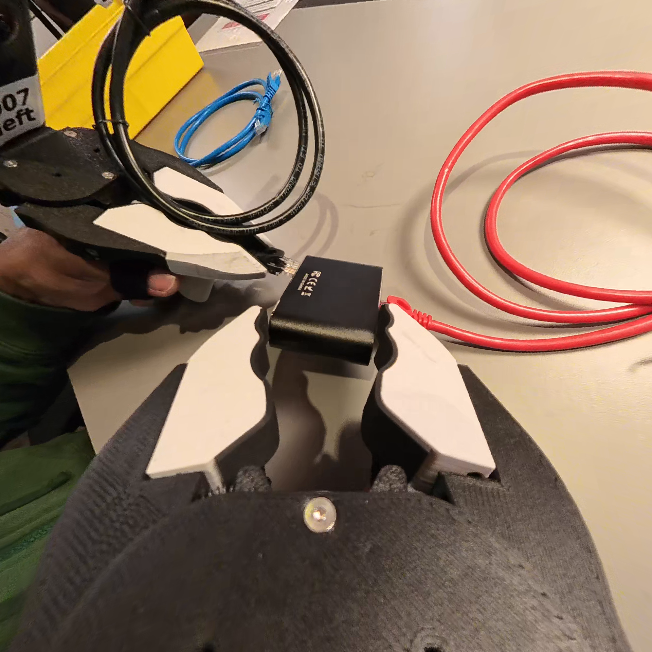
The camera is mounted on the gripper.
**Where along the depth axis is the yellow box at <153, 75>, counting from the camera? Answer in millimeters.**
Roughly 423 mm from the viewpoint.

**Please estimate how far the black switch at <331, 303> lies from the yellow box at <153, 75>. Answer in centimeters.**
54.4 cm or so.

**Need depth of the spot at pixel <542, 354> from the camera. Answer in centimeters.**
14.0 cm, roughly.

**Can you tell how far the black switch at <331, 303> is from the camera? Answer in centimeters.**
I'd say 14.0 cm.

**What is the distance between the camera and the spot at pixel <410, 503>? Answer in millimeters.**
51 mm from the camera.

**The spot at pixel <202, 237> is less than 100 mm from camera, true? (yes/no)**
no

